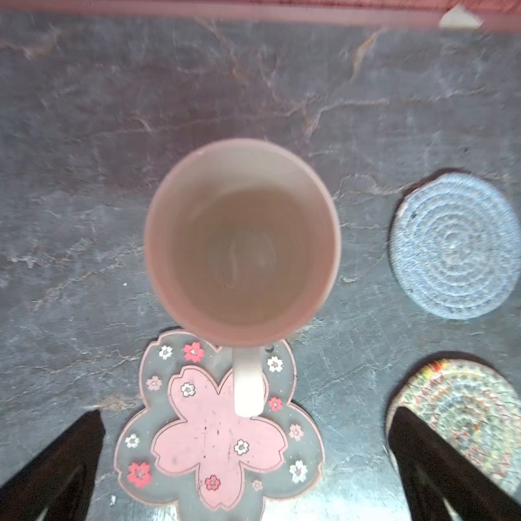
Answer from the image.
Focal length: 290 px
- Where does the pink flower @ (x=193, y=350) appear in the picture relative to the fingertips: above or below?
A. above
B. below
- A
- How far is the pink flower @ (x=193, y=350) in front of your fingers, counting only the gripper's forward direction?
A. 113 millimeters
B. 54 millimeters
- A
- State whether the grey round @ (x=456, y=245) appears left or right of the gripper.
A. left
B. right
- B
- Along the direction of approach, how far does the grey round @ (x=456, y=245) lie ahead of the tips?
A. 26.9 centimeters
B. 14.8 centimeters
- B
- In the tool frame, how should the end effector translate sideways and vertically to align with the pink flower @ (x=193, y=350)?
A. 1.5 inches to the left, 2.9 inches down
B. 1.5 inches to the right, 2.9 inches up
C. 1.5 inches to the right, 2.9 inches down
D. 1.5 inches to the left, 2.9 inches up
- A
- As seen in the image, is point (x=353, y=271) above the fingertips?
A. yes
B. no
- A
